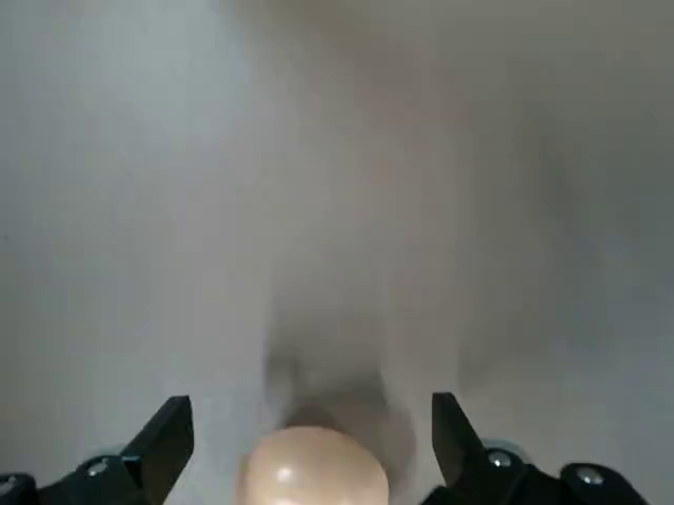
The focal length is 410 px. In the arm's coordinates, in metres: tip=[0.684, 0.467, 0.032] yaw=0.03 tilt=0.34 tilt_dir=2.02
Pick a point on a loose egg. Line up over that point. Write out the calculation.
Loose egg: pixel (310, 467)
Spot straight below the gripper: (325, 390)
Gap right in the picture ≈ 0.000 m
Gap up in the picture ≈ -0.022 m
Picture right, in the arm's axes = (cos(yaw), sin(yaw)) = (cos(0.03), sin(0.03)) = (1.000, 0.030)
Picture up, in the arm's axes = (-sin(yaw), cos(yaw)) = (-0.030, 1.000)
Move = gap right × picture right + gap up × picture up = 0.000 × (1.000, 0.030) + (-0.022) × (-0.030, 1.000) = (0.001, -0.022) m
Target = tip + move = (0.684, 0.467) + (0.001, -0.022) = (0.685, 0.445) m
Length of the move = √(0.001² + (-0.022)²) = 0.022 m
Lined up before the move (within 0.02 m)? 0.022 ≥ 0.02, so no
